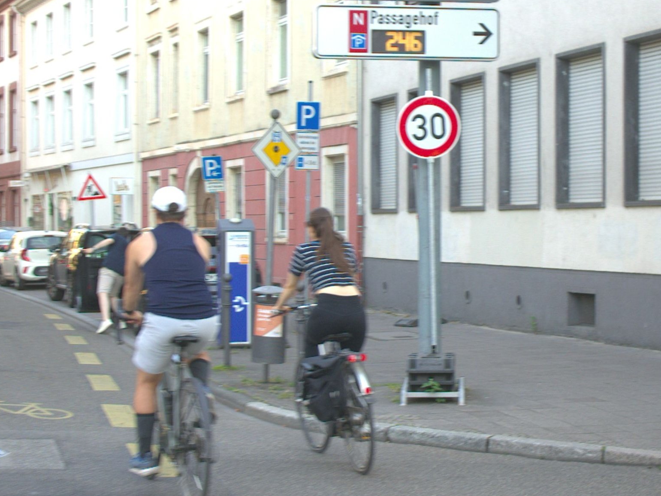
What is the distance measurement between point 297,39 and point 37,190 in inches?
1104

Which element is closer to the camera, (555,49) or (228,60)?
(555,49)

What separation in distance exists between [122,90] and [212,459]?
1598 inches

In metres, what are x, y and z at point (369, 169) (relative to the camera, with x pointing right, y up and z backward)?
(0.72, 1.45, -27.49)

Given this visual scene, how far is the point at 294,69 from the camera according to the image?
32.1 m

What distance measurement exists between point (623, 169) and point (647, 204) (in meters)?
0.73

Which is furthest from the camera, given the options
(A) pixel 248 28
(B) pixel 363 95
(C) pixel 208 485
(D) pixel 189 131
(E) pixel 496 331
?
(D) pixel 189 131

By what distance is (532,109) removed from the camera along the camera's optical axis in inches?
834

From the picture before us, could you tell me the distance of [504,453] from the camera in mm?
11033

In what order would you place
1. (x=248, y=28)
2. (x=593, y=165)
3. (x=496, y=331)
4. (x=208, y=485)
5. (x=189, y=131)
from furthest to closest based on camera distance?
(x=189, y=131) > (x=248, y=28) > (x=496, y=331) > (x=593, y=165) > (x=208, y=485)

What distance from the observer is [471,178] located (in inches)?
908

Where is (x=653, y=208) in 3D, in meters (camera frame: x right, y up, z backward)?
(3.86, 0.47, -17.62)

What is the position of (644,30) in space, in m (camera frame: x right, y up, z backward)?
(3.79, 2.61, -17.80)

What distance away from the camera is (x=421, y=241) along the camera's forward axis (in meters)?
25.1

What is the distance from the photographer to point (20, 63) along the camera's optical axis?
60.9 meters

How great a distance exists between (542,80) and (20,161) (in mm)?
43072

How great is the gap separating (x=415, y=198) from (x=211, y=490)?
17.4 metres

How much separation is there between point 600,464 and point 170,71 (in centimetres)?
3338

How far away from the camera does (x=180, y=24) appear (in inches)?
1623

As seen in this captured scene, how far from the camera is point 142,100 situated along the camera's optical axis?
45988 millimetres

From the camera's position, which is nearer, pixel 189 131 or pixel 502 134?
pixel 502 134

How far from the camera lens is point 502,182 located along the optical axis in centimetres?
2176
